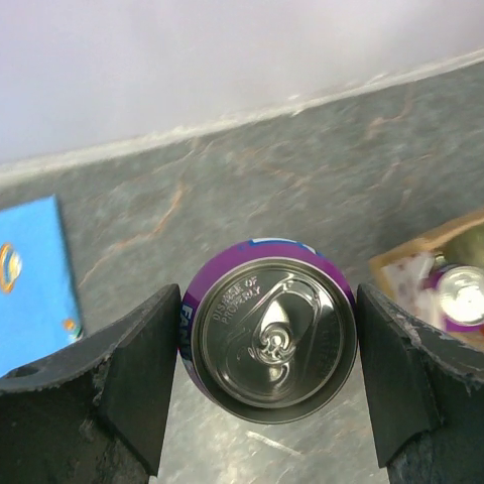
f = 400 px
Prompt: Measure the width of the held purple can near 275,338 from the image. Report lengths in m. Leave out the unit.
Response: 0.057

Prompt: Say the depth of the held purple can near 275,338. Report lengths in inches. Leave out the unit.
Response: 4.9

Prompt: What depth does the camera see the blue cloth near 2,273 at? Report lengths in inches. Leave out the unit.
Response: 18.4

